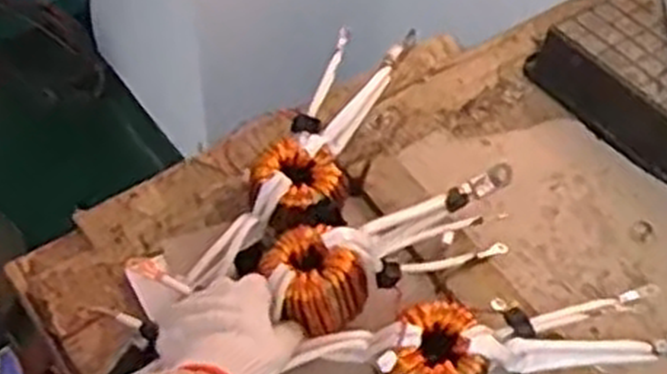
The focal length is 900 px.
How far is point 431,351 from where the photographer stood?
68.5 centimetres

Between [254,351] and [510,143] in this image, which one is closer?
[254,351]

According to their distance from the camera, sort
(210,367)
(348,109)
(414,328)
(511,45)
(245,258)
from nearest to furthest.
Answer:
(210,367) < (414,328) < (245,258) < (348,109) < (511,45)

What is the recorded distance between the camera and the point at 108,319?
753mm

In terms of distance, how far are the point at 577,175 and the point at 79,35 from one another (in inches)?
54.43

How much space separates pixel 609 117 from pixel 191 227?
44.2 cm

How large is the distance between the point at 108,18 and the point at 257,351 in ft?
3.843

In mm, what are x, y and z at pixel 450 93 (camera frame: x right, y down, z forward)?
(124, -99, 957)

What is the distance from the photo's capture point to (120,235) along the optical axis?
81.2cm

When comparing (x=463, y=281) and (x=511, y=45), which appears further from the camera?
(x=511, y=45)

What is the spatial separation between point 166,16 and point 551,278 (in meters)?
0.946

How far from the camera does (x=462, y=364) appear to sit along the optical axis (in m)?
0.677

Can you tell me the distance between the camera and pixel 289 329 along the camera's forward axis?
70.7 centimetres

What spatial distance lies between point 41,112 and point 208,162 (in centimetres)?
128.1

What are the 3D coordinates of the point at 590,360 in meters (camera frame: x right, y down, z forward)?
(0.200, 0.135, 0.701)

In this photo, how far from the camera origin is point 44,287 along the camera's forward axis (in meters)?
0.779

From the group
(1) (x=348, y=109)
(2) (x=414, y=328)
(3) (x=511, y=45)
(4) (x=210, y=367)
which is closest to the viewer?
(4) (x=210, y=367)

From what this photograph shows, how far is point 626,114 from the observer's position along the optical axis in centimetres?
91.5

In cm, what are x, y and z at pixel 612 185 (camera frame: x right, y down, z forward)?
(26.8, -0.1, 86.8)

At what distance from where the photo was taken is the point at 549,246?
823 millimetres

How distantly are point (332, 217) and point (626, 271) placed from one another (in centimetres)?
27.1

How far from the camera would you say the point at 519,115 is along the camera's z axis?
951 mm

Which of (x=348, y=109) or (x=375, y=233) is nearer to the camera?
(x=375, y=233)
